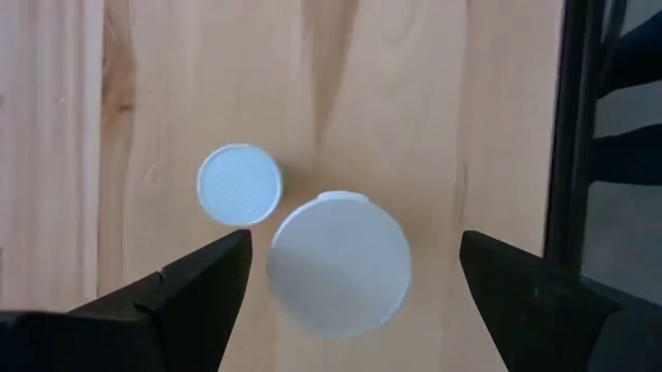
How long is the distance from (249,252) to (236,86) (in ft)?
0.321

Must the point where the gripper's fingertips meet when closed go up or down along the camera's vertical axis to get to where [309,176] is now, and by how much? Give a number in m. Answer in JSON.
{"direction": "up", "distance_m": 0.025}

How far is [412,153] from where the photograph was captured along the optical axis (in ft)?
0.577

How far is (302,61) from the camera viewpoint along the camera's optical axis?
0.554 ft

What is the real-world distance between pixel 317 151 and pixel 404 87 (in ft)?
0.186

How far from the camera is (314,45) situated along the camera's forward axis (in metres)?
0.169

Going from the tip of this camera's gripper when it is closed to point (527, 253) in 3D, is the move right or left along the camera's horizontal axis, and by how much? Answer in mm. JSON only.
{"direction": "right", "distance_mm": 41}

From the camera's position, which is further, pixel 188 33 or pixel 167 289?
pixel 188 33

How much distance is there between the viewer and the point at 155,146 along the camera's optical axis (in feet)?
0.543

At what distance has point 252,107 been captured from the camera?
0.552ft

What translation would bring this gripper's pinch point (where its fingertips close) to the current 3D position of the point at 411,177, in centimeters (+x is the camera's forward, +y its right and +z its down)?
(6.7, 3.1, -2.5)

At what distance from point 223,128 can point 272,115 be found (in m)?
0.025

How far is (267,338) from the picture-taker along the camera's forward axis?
0.175 metres

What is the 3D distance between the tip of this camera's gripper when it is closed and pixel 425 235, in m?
0.080

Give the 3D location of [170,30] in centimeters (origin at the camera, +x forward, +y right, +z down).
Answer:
(16.3, -8.0, -7.8)

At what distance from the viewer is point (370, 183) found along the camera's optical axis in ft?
0.574

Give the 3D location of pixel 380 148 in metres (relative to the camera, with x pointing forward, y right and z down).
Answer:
(0.174, 0.024, -0.021)

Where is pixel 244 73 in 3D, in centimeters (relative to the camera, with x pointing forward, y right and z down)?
(16.7, -4.4, -5.7)

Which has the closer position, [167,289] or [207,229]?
[167,289]

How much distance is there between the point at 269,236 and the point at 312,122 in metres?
0.062

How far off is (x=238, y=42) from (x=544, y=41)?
161 mm

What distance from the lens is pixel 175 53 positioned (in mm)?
164

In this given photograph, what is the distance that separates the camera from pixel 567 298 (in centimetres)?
6.7

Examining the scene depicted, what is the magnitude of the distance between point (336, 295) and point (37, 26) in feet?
0.616

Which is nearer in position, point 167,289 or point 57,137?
point 167,289
